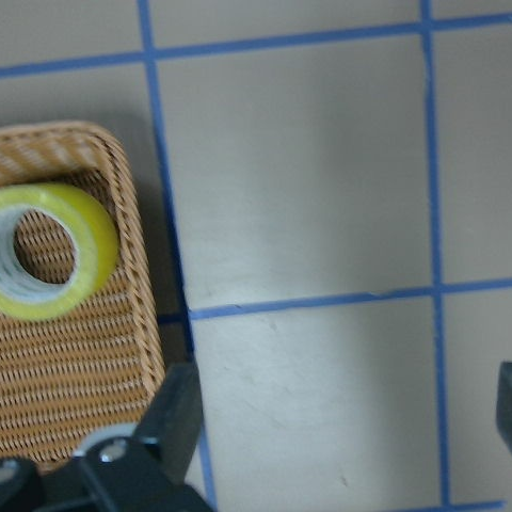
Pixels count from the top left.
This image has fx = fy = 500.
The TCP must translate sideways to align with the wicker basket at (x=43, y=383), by 0.271 m to the left.
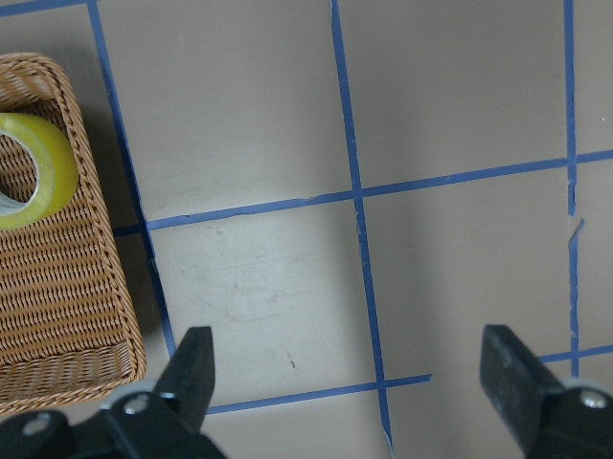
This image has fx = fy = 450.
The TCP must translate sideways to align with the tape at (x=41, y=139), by 0.270 m to the left.
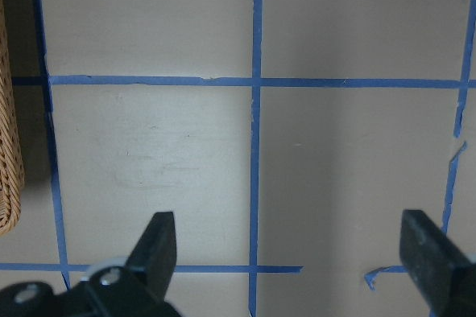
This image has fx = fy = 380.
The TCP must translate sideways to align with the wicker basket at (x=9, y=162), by 0.270 m to the left.
